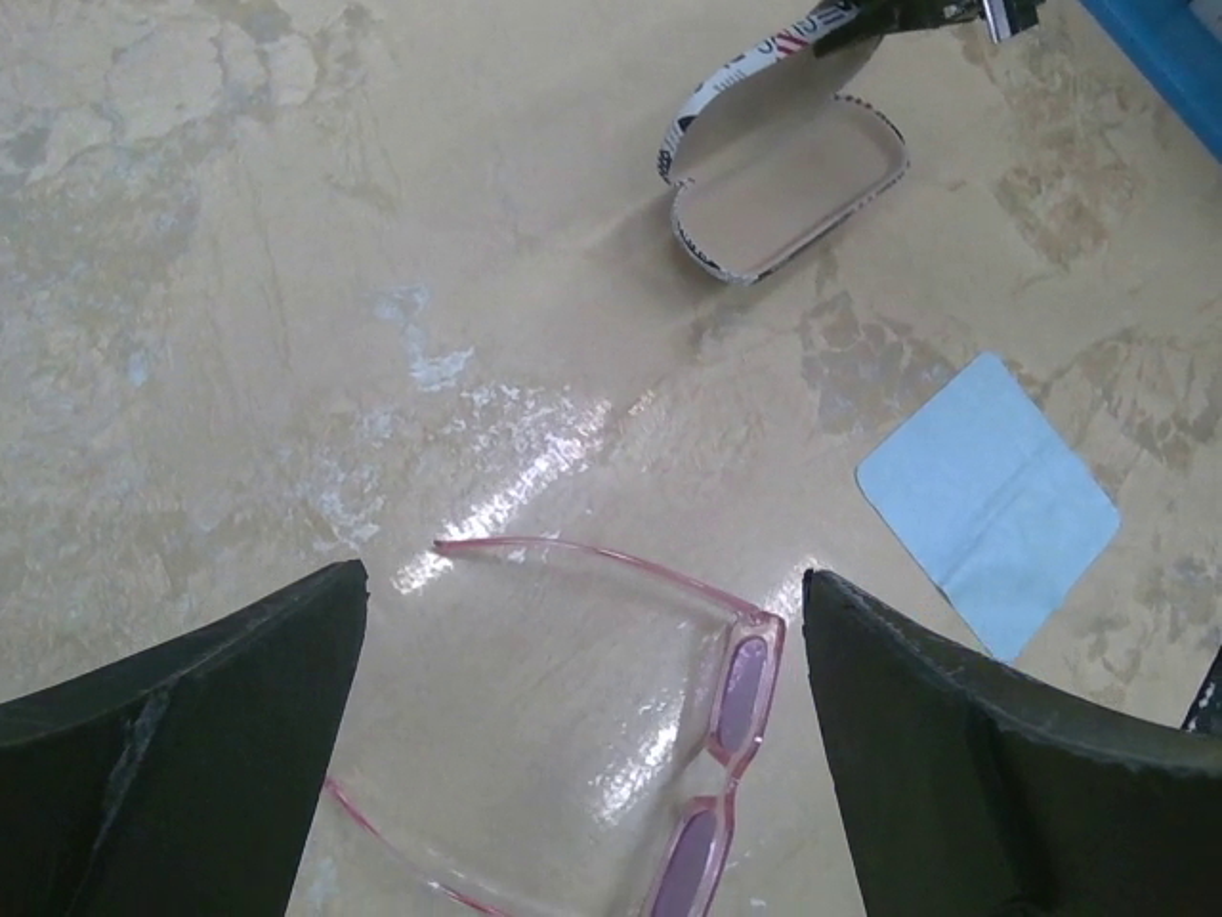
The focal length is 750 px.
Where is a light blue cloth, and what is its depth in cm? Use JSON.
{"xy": [978, 486], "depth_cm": 42.4}
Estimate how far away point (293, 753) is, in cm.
11.4
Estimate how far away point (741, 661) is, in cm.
35.3
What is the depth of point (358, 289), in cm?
35.0
